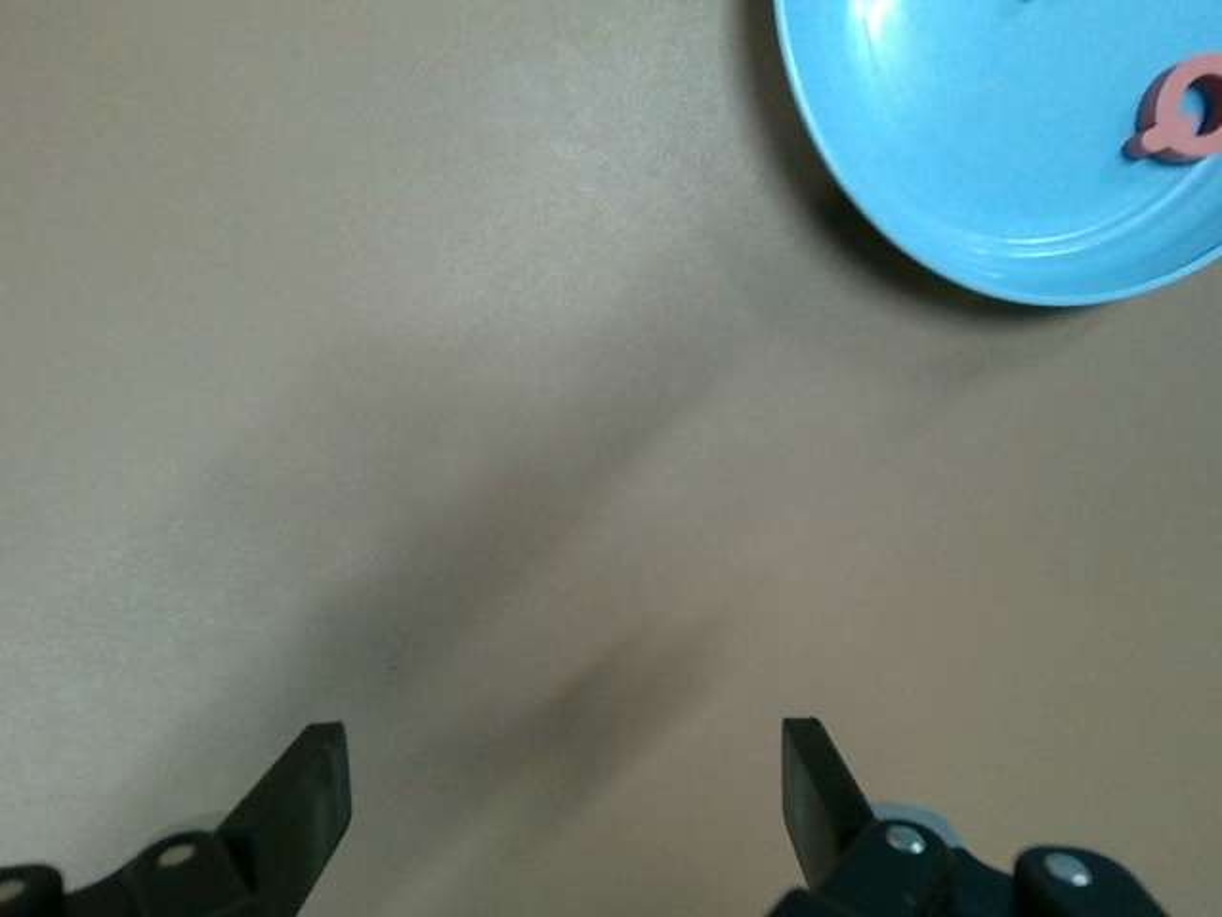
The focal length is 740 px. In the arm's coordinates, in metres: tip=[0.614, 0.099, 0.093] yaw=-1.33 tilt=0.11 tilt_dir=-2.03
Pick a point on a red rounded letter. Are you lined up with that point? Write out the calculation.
Red rounded letter: at (1177, 111)
Where the gripper would land: (558, 581)
Error right in the image: about 0.204 m
Error up in the image: about 0.155 m
Image right, in the arm's axes = (cos(yaw), sin(yaw)) = (cos(-1.33), sin(-1.33)) = (0.238, -0.971)
Image up, in the arm's axes = (-sin(yaw), cos(yaw)) = (0.971, 0.238)
Move = error right * image right + error up * image up = 0.204 * (0.238, -0.971) + 0.155 * (0.971, 0.238) = (0.199, -0.161) m
Goal = tip + move = (0.614, 0.099) + (0.199, -0.161) = (0.813, -0.062) m
Length of the move = sqrt(0.199^2 + (-0.161)^2) = 0.256 m
Lined up (within 0.02 m)? 0.256 >= 0.02, so no
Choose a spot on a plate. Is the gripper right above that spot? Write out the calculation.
Plate: at (953, 153)
Where the gripper would land: (558, 581)
Error right in the image: about 0.132 m
Error up in the image: about 0.143 m
Image right, in the arm's axes = (cos(yaw), sin(yaw)) = (cos(-1.33), sin(-1.33)) = (0.238, -0.971)
Image up, in the arm's axes = (-sin(yaw), cos(yaw)) = (0.971, 0.238)
Move = error right * image right + error up * image up = 0.132 * (0.238, -0.971) + 0.143 * (0.971, 0.238) = (0.170, -0.094) m
Goal = tip + move = (0.614, 0.099) + (0.170, -0.094) = (0.784, 0.005) m
Length of the move = sqrt(0.170^2 + (-0.094)^2) = 0.194 m
Lined up (within 0.02 m)? 0.194 >= 0.02, so no
